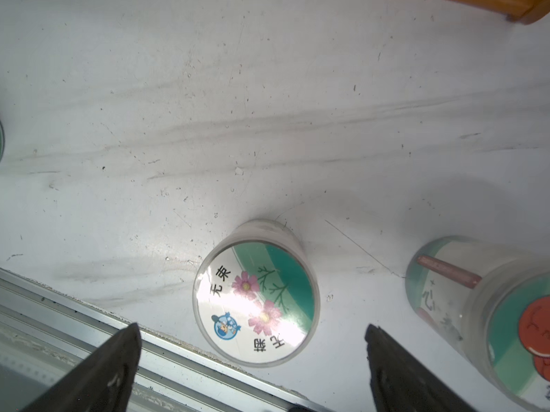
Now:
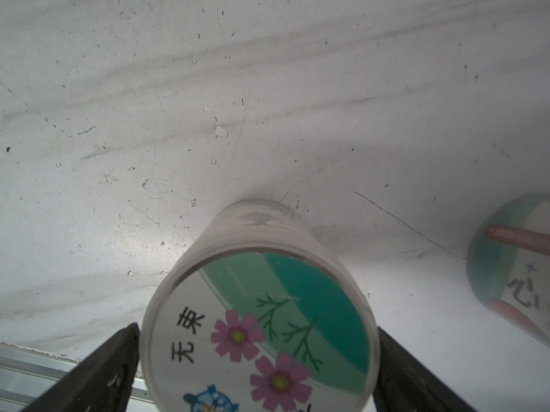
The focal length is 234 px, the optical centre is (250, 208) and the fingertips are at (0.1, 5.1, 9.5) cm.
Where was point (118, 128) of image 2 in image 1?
[174, 162]
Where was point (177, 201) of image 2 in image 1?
[205, 213]
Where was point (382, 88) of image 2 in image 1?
[346, 154]
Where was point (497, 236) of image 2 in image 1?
[420, 262]
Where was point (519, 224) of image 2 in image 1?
[433, 254]
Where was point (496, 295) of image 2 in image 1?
[418, 304]
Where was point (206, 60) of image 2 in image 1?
[234, 126]
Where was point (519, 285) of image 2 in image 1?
[427, 295]
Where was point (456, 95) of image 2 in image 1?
[396, 164]
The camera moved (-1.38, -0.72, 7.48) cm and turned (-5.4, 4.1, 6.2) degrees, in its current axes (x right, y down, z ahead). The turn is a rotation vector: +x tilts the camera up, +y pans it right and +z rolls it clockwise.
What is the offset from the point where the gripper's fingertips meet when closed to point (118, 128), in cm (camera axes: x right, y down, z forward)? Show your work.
Match in image 1: (174, 162)
Lens distortion: small
Corrected for the turn = (174, 162) rotated by (5.4, -4.1, -6.2) degrees = (147, 147)
Disparity in x = 147 - 118 = 29 px
Pixels from centre = 147 - 250 = -103 px
Depth = (focal length * move right - pixels from centre * move ahead) / disparity = (234 * (-1.38) - (-103) * 7.48) / 29 = (-322.92 - (-770.44)) / 29 = 447.52 / 29 = 15.4 cm
Right of the camera ≈ -8.7 cm
Down from the camera ≈ -4.9 cm
Offset = (right, down, depth) - fingertips = (-8.7, -4.9, 15.4) - (0.1, 5.1, 9.5) = (-8.8, -10.0, 5.9) cm
Would the fingertips close on that exact spot? no
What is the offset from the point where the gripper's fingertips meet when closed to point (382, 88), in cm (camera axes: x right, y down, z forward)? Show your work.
Match in image 1: (346, 154)
Lens distortion: small
Corrected for the turn = (346, 154) rotated by (5.4, -4.1, -6.2) degrees = (322, 123)
Disparity in x = 322 - 382 = -60 px
Pixels from centre = 322 - 250 = 72 px
Depth = (focal length * move right - pixels from centre * move ahead) / disparity = (234 * (-1.38) - 72 * 7.48) / (-60) = (-322.92 - 538.56) / (-60) = -861.48 / (-60) = 14.4 cm
Right of the camera ≈ 8.1 cm
Down from the camera ≈ -6.9 cm
Offset = (right, down, depth) - fingertips = (8.1, -6.9, 14.4) - (0.1, 5.1, 9.5) = (8.0, -12.0, 4.9) cm
Would the fingertips close on that exact spot? no
